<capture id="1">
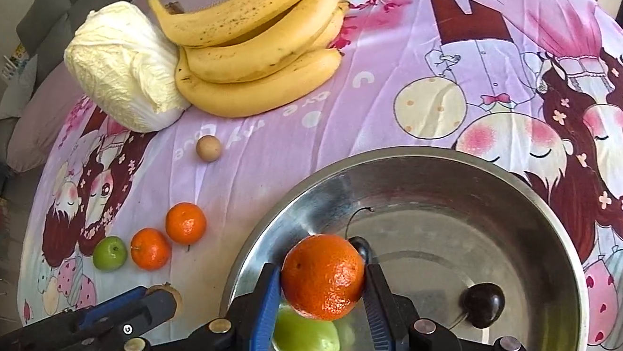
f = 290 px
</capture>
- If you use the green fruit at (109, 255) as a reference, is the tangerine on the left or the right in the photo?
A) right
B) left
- A
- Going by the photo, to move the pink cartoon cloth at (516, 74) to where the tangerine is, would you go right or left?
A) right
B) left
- B
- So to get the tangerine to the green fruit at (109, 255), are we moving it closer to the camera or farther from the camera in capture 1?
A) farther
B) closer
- A
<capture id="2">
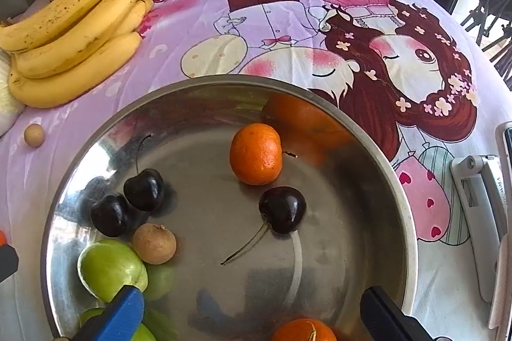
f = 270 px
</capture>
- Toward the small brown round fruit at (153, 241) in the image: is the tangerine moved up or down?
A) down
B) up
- A
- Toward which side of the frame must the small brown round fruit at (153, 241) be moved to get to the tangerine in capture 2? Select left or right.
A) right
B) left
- A
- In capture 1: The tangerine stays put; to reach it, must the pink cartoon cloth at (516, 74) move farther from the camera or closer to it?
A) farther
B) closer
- B
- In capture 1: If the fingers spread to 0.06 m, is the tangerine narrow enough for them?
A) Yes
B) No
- A
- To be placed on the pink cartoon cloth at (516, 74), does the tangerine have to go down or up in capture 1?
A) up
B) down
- A
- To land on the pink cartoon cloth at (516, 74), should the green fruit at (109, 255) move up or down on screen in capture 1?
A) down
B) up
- B
